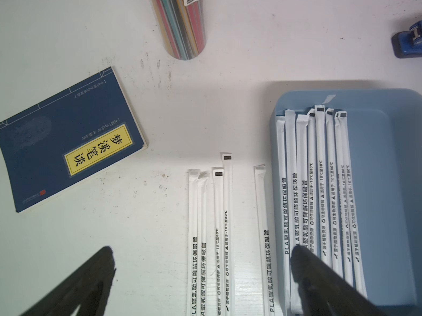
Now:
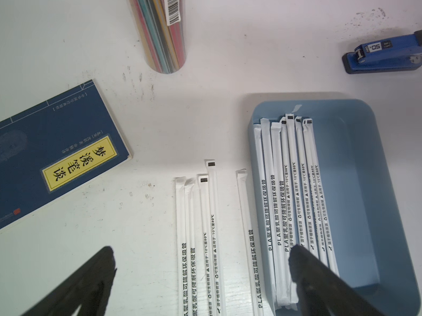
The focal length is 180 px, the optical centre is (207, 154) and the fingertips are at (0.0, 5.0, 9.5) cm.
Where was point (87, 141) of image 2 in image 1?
[105, 129]
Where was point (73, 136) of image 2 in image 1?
[92, 124]
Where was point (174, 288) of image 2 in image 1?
[183, 280]
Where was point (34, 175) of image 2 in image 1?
[57, 159]
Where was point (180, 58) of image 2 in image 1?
[199, 42]
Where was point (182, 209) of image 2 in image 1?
[195, 203]
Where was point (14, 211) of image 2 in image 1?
[40, 192]
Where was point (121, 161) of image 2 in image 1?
[137, 150]
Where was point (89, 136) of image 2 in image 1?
[107, 123]
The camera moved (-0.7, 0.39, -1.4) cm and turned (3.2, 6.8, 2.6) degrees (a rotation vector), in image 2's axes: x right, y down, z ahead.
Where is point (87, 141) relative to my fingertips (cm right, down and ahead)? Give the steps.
In image 1: (105, 129)
Lens distortion: small
Without the rotation = (105, 129) rotated by (-3.2, -6.8, -2.6) degrees = (74, 143)
Shift in x = 74 - 87 = -13 px
Pixels from centre = 74 - 207 = -133 px
Depth = (focal length * move right - pixels from centre * move ahead) / shift = (180 * (-0.7) - (-133) * (-1.4)) / (-13) = (-126 - 186.2) / (-13) = -312.2 / (-13) = 24.0 cm
Right of the camera = (x - centre x) * depth / focal length = (87 - 207) * 24.0 / 180 = -16.0 cm
Down from the camera = (y - centre y) * depth / focal length = (141 - 154) * 24.0 / 180 = -1.7 cm
Offset = (right, down, depth) - fingertips = (-16.0, -1.7, 24.0) - (0.0, 5.0, 9.5) = (-16.0, -6.7, 14.5) cm
Between the fingers? no
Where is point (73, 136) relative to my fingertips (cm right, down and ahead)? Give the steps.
In image 1: (92, 124)
Lens distortion: small
Without the rotation = (92, 124) rotated by (-3.2, -6.8, -2.6) degrees = (59, 138)
Shift in x = 59 - 73 = -14 px
Pixels from centre = 59 - 207 = -148 px
Depth = (focal length * move right - pixels from centre * move ahead) / shift = (180 * (-0.7) - (-148) * (-1.4)) / (-14) = (-126 - 207.2) / (-14) = -333.2 / (-14) = 23.8 cm
Right of the camera ≈ -17.7 cm
Down from the camera ≈ -2.1 cm
Offset = (right, down, depth) - fingertips = (-17.7, -2.1, 23.8) - (0.0, 5.0, 9.5) = (-17.7, -7.1, 14.3) cm
Between the fingers? no
